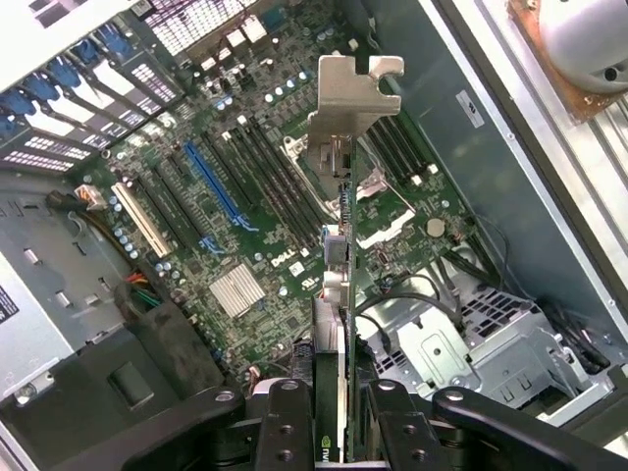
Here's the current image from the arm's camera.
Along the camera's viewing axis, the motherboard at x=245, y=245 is forty centimetres out.
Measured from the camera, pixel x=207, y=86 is thirty-nine centimetres away.
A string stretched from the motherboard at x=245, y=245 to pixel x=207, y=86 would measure seventeen centimetres.
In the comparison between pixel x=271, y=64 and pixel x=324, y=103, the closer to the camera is pixel x=324, y=103.
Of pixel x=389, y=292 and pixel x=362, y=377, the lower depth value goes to pixel x=362, y=377.
